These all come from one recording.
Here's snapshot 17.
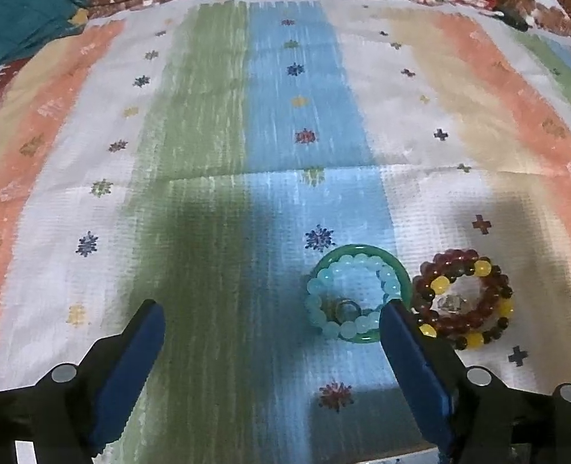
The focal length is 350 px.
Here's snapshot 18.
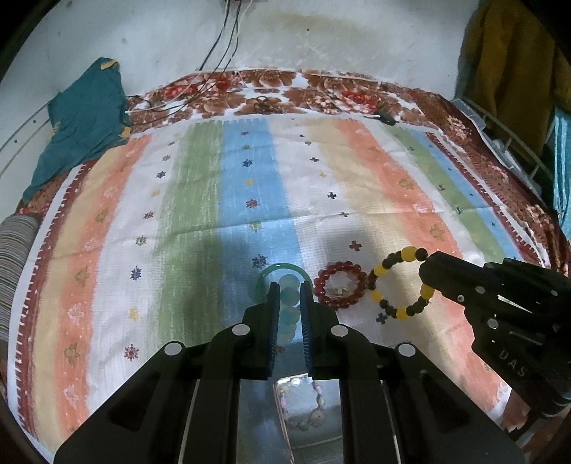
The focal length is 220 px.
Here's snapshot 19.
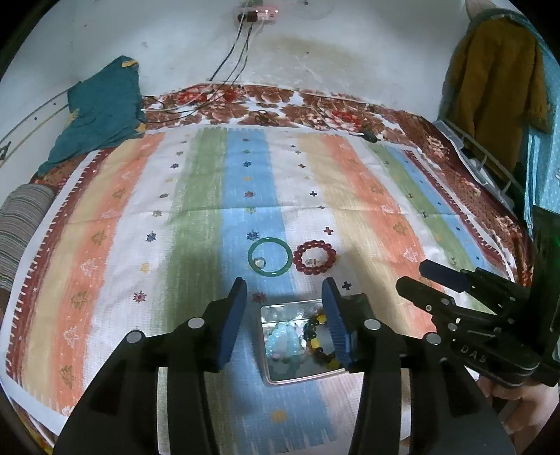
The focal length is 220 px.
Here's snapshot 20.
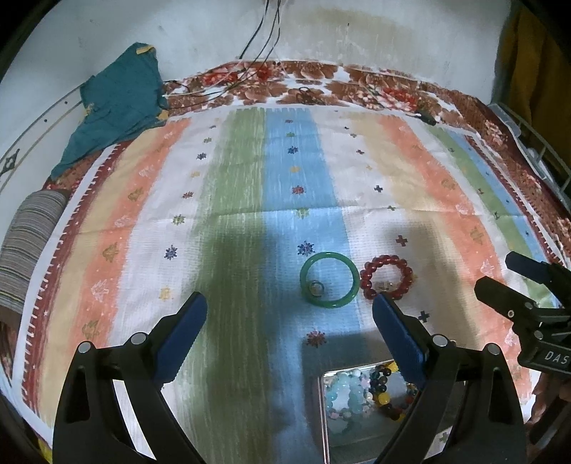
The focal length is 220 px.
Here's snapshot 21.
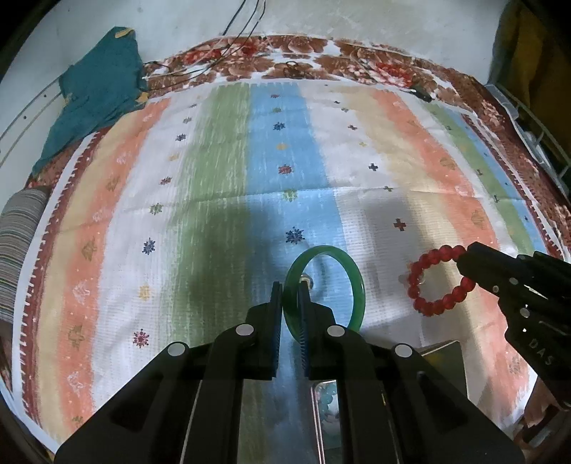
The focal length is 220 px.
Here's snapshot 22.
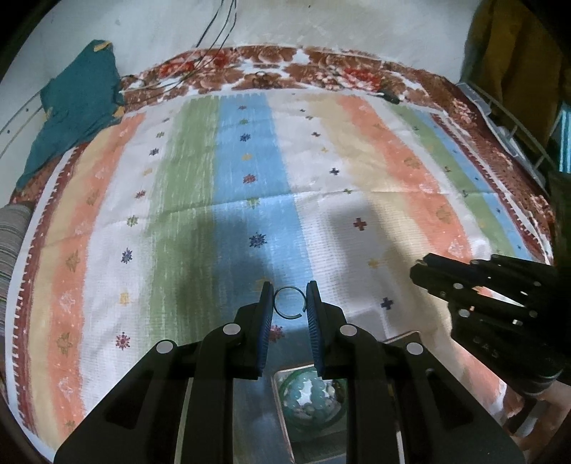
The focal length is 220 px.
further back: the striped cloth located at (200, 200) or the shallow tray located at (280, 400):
The striped cloth
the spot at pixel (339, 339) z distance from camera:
7.4 cm
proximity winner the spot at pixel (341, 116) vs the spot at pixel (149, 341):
The spot at pixel (149, 341)
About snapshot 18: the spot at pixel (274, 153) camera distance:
45.7 cm
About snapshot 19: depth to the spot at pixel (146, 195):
39.9 cm
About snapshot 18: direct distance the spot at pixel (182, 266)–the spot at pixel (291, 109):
57.8 cm
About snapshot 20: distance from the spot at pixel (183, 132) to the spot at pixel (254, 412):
59.2 cm
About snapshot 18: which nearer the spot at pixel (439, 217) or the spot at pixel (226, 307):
The spot at pixel (226, 307)
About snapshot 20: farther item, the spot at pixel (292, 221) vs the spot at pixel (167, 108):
The spot at pixel (167, 108)
